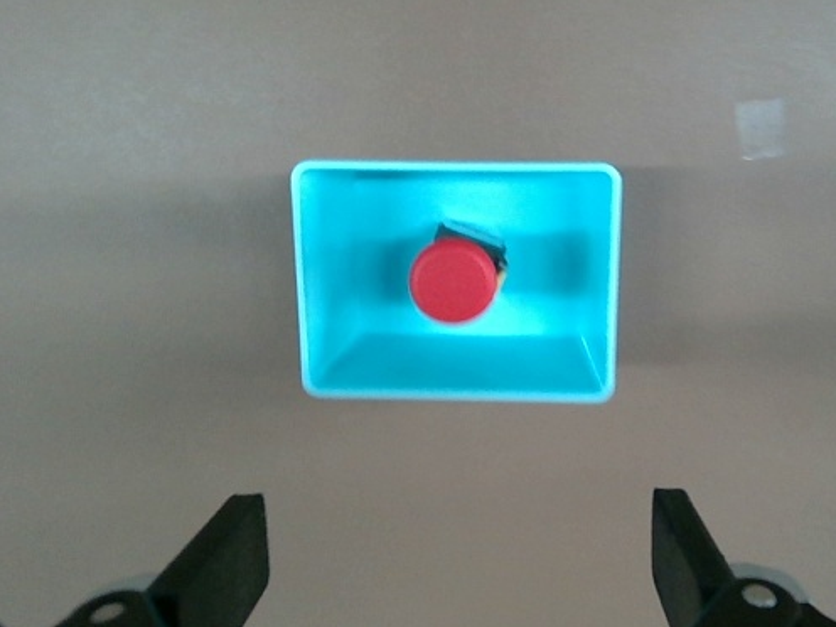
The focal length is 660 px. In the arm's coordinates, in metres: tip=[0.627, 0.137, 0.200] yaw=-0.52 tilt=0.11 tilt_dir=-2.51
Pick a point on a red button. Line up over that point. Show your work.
Red button: pixel (455, 282)
Spot straight below the gripper: (502, 300)
Offset right in the picture ~ -0.016 m
Offset up in the picture ~ 0.029 m
Picture right, in the arm's axes = (cos(yaw), sin(yaw)) = (cos(-0.52), sin(-0.52)) = (0.868, -0.497)
Picture up, in the arm's axes = (-sin(yaw), cos(yaw)) = (0.497, 0.868)
Move = offset right * picture right + offset up * picture up = -0.016 * (0.868, -0.497) + 0.029 * (0.497, 0.868) = (0.001, 0.033) m
Goal = tip + move = (0.627, 0.137) + (0.001, 0.033) = (0.628, 0.170) m
Length of the move = sqrt(0.001**2 + 0.033**2) = 0.033 m
Lined up already (within 0.02 m)? 0.033 >= 0.02, so no
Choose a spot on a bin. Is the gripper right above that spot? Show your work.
Bin: pixel (459, 167)
Spot straight below the gripper: (502, 300)
Offset right in the picture ~ -0.015 m
Offset up in the picture ~ 0.078 m
Picture right, in the arm's axes = (cos(yaw), sin(yaw)) = (cos(-0.52), sin(-0.52)) = (0.868, -0.497)
Picture up, in the arm's axes = (-sin(yaw), cos(yaw)) = (0.497, 0.868)
Move = offset right * picture right + offset up * picture up = -0.015 * (0.868, -0.497) + 0.078 * (0.497, 0.868) = (0.026, 0.075) m
Goal = tip + move = (0.627, 0.137) + (0.026, 0.075) = (0.653, 0.212) m
Length of the move = sqrt(0.026**2 + 0.075**2) = 0.079 m
Lined up (within 0.02 m)? 0.079 >= 0.02, so no
